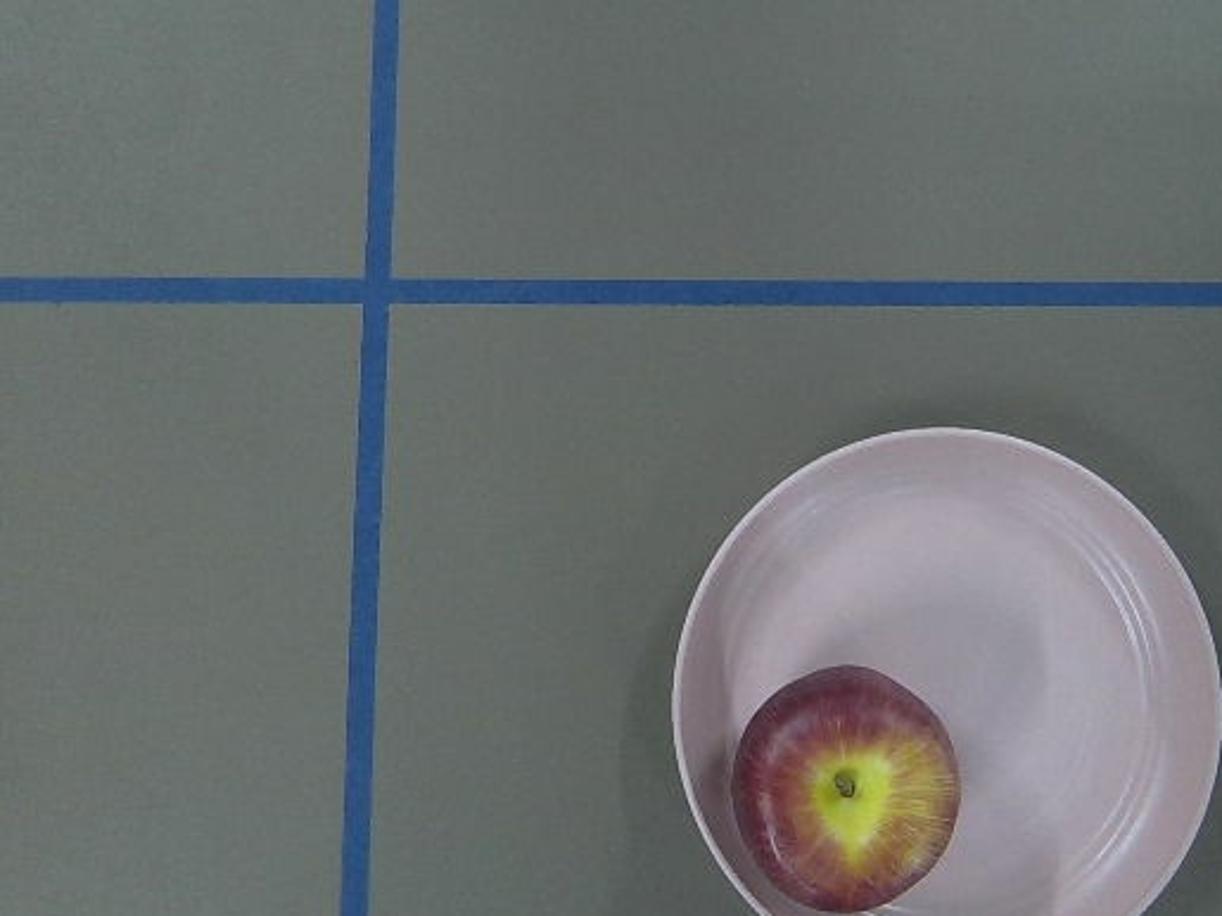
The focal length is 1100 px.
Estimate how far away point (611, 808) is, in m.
0.416
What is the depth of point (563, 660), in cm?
42.2
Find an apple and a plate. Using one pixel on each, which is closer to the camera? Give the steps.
Apple: pixel (845, 774), depth ~ 35.3 cm
Plate: pixel (962, 561), depth ~ 42.6 cm
Comparison: 35.3 < 42.6
Closer to the camera: apple
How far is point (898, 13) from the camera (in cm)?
45.6
